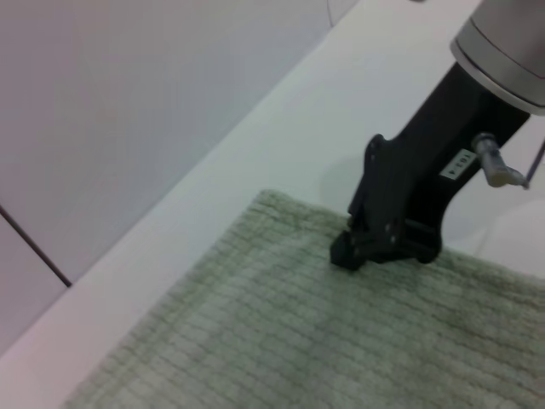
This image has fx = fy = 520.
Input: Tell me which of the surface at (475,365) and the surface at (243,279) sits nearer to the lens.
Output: the surface at (475,365)
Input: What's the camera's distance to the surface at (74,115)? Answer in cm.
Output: 37.8 cm
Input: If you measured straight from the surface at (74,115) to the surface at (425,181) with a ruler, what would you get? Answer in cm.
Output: 25.6 cm
